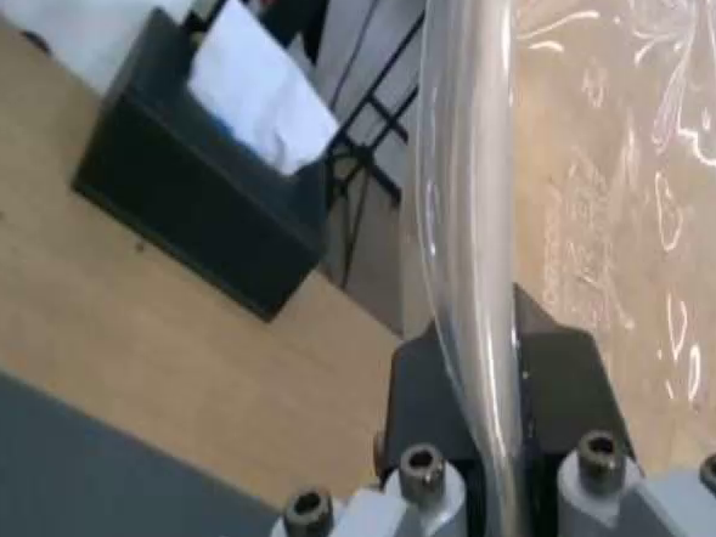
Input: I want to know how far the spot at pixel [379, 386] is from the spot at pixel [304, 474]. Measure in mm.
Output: 162 mm
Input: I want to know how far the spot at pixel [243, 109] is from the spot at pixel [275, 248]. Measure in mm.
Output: 103 mm
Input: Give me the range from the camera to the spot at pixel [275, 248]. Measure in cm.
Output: 56.2 cm
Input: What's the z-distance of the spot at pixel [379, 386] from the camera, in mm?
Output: 676 mm
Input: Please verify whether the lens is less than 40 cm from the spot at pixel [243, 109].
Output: no
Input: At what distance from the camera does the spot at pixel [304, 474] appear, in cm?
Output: 53.6 cm
